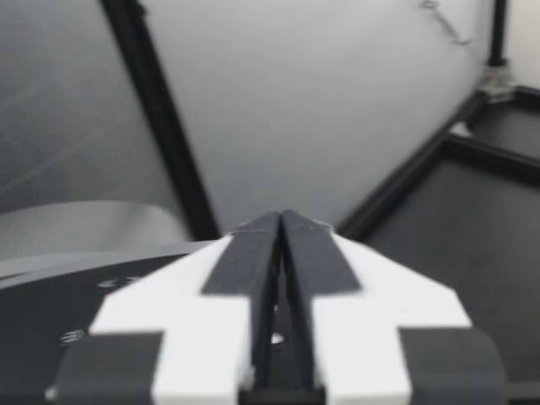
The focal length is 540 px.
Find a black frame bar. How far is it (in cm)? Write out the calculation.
Position in the image: (156, 118)
Edge pixels: (147, 123), (176, 112)
Size in the image = √((176 - 147)² + (123 - 112)²) = 31 px
Actual size ≈ 2.4 cm
Distance from the camera = focal length · actual size / size in the image = 540 · 2.4 / 31 = 41.8 cm
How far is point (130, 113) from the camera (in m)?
0.397
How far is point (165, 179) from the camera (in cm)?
44.2
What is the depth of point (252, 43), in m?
0.458
